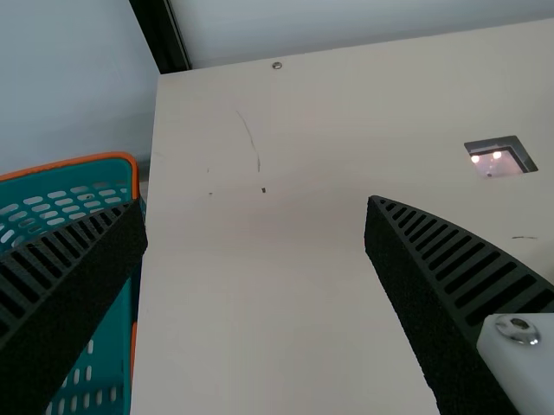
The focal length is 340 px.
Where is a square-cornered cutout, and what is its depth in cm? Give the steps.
Pixel: (497, 157)
Edge pixels: (472, 161), (527, 153)
Size in the image = sqrt((527 - 472)**2 + (161 - 153)**2) = 56 px
Actual size ~ 6.3 cm
Distance from the camera = focal length * actual size / size in the image = 340 * 6.3 / 56 = 38.2 cm
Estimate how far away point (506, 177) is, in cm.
35.2
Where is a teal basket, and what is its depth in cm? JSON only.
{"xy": [41, 201], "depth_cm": 49.5}
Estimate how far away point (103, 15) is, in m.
0.437
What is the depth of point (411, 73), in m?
0.441
